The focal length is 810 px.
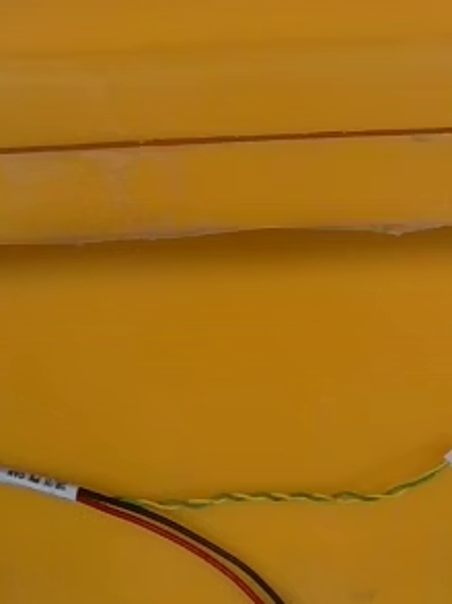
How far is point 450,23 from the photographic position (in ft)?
0.655

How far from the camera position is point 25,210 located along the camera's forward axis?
146 mm

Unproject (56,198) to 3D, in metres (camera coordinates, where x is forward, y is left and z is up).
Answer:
(0.145, 0.030, 0.018)

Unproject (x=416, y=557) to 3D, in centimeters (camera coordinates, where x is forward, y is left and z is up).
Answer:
(22.6, -5.5, -7.3)

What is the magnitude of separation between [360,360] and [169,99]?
101mm

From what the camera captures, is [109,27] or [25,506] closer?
[109,27]

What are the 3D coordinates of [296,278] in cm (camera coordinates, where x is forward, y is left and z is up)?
(21.3, -1.8, 0.6)

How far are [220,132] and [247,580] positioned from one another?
140 millimetres

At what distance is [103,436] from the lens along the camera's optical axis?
222 millimetres

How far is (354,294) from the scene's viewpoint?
0.699ft

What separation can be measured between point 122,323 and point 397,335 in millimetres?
73

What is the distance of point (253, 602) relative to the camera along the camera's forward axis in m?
0.231

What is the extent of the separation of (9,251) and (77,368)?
0.116 feet

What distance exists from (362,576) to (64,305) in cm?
11.4

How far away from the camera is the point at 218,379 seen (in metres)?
0.218

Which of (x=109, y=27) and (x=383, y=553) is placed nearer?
(x=109, y=27)

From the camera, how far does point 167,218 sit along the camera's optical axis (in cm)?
14.5

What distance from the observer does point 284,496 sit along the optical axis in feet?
0.734

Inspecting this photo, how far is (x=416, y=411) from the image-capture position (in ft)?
0.717

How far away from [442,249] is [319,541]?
0.088 meters
